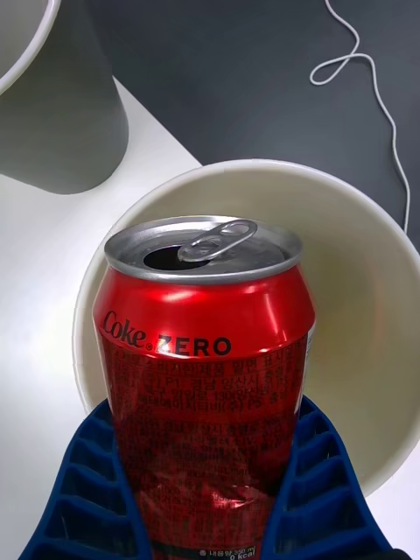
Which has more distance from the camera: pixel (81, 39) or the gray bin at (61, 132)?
The gray bin at (61, 132)
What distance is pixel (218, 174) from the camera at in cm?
Around 19.4cm
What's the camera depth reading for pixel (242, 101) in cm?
Around 44.9cm
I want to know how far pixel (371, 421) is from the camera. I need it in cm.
Around 21.2cm
